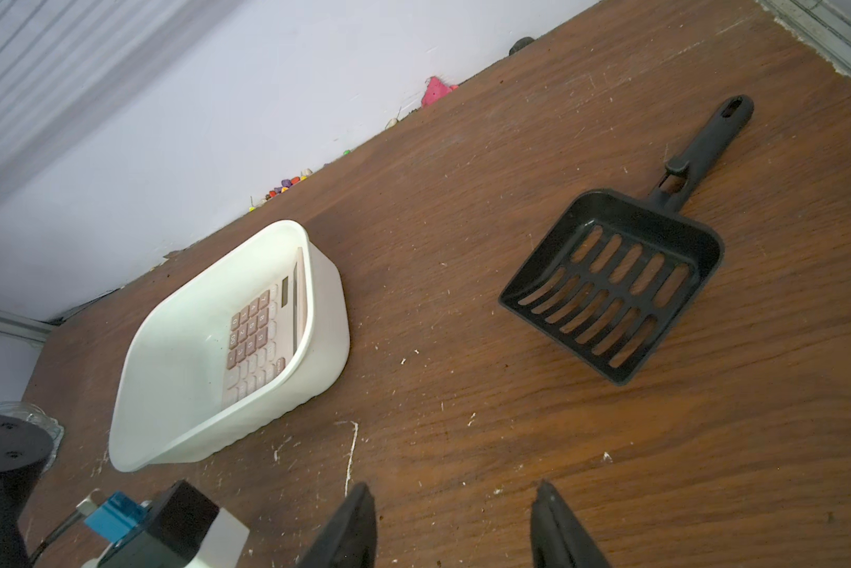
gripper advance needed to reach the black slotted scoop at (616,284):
17 centimeters
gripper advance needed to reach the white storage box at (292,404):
18 centimeters
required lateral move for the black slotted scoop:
right
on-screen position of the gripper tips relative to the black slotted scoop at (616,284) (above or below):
below
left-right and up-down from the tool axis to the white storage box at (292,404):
left: 14 centimeters, then down: 12 centimeters
